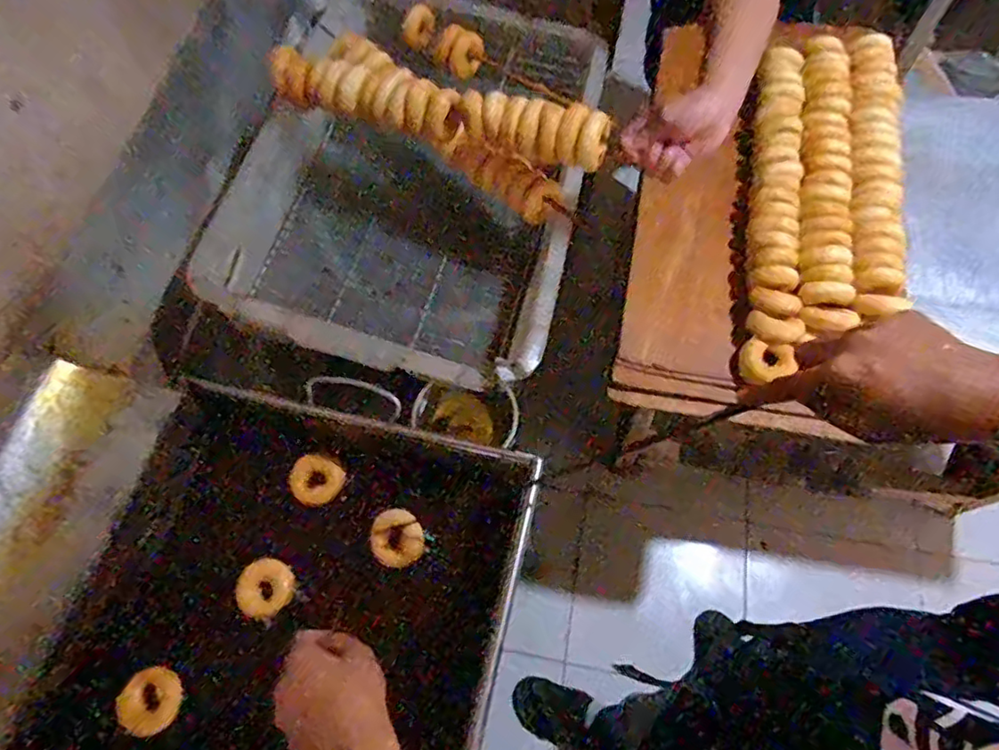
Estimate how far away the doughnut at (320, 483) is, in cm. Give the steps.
Edges: (287, 480), (346, 480)
Actual size ~ 7.7 cm
Size in the image = 346 - 287 = 59 px
Focal length ~ 600 px
Depth = focal length * actual size / size in the image = 600 * 7.7 / 59 = 78.3 cm
